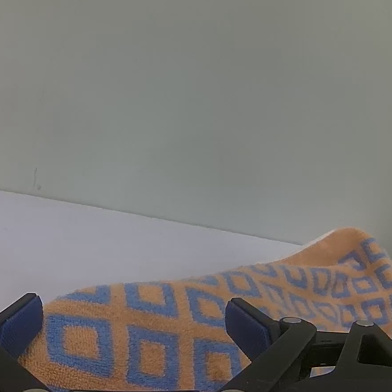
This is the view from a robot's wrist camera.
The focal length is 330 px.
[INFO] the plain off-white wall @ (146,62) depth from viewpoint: 323mm
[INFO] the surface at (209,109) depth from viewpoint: 358mm
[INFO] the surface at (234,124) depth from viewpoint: 371mm
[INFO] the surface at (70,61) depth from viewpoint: 302mm
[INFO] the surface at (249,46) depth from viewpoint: 342mm
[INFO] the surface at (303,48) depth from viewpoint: 357mm
